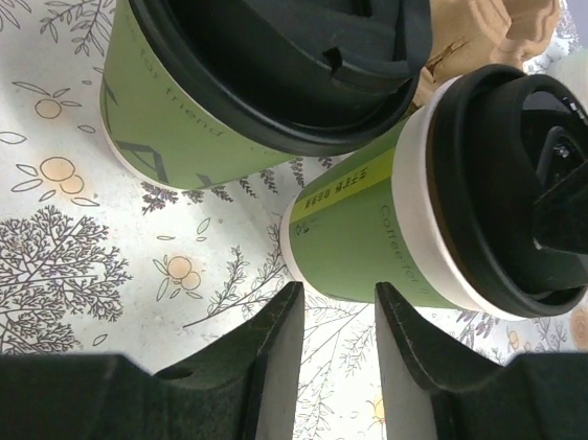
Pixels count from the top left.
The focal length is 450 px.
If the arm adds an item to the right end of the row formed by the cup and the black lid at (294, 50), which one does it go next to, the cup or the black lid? the cup
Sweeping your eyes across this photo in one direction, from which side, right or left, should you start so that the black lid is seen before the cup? left
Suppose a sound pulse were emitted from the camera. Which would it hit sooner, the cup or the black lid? the black lid
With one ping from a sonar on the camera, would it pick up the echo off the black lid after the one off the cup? no
